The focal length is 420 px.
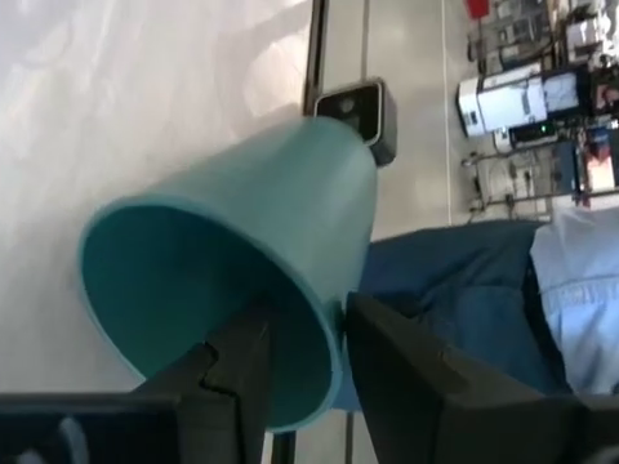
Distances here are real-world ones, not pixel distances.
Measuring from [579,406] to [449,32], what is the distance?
156.03 inches

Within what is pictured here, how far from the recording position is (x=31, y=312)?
13.3 cm

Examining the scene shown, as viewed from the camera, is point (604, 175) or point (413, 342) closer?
point (413, 342)

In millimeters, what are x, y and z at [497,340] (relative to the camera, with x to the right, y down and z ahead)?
(328, 192, 761)

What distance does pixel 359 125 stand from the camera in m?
0.254

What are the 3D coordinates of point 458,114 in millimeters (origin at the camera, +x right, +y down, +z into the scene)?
(1193, -954, 3489)

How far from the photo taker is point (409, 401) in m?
0.070

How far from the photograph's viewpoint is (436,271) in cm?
86.1

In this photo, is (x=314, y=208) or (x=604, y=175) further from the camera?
(x=604, y=175)

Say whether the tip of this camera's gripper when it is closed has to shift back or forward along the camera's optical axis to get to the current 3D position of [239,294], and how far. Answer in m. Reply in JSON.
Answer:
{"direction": "forward", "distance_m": 0.053}

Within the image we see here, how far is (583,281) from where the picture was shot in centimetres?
68.1

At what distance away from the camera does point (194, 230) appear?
6.50 inches

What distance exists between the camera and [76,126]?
6.02 inches

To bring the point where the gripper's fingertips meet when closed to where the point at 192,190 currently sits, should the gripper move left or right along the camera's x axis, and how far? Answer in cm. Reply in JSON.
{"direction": "left", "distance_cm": 2.9}

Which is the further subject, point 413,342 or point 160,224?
point 160,224

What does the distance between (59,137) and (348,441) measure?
1939 mm

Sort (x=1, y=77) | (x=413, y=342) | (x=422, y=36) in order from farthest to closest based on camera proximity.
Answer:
1. (x=422, y=36)
2. (x=1, y=77)
3. (x=413, y=342)

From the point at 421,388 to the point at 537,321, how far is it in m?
0.771

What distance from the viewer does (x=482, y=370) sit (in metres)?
0.067

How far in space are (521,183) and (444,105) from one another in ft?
2.810

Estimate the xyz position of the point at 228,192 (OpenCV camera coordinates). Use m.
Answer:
(-0.020, -0.010, 0.101)

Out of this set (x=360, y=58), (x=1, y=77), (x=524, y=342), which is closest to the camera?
(x=1, y=77)

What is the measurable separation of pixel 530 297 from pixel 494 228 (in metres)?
0.155

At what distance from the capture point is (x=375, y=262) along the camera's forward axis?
3.124 ft

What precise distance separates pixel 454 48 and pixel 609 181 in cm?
154.7

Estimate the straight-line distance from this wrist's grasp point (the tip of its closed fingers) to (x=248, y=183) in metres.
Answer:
0.037

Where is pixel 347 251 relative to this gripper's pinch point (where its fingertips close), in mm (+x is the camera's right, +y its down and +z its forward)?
(10, -14, 10)
